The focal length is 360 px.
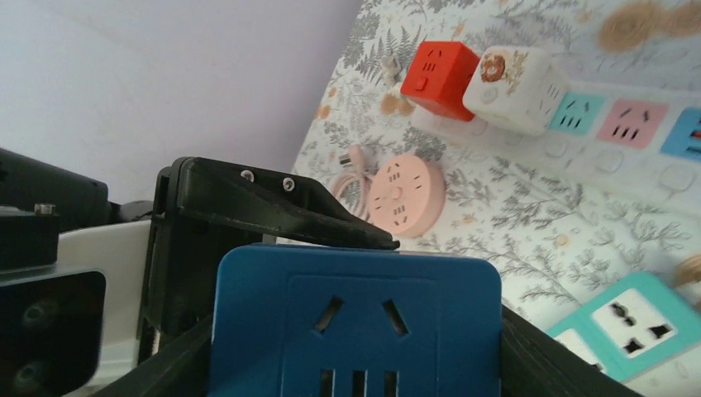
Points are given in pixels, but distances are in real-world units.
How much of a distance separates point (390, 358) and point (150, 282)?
114 millimetres

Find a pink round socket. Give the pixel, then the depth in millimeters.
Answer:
(405,184), 427 millimeters

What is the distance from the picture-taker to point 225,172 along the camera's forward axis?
0.427ft

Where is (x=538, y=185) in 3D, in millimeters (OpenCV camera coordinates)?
(177, -15, 334)

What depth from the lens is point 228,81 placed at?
2.106 feet

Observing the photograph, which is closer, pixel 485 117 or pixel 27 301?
pixel 27 301

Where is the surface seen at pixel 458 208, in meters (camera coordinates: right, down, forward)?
(0.119, 0.007, 0.396)

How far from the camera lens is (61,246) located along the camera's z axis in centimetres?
11.2

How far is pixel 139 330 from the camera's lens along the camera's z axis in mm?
144

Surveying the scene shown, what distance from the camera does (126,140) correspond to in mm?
592

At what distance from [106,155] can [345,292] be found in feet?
2.170

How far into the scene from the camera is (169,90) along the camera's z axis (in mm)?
599

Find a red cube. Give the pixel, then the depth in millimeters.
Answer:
(438,66), 345 millimeters

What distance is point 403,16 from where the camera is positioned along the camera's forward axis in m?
0.555

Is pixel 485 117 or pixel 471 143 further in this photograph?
pixel 471 143

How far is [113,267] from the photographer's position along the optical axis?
0.429 feet

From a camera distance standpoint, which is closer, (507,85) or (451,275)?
(451,275)

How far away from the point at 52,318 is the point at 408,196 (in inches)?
13.94

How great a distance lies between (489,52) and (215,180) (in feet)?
0.886
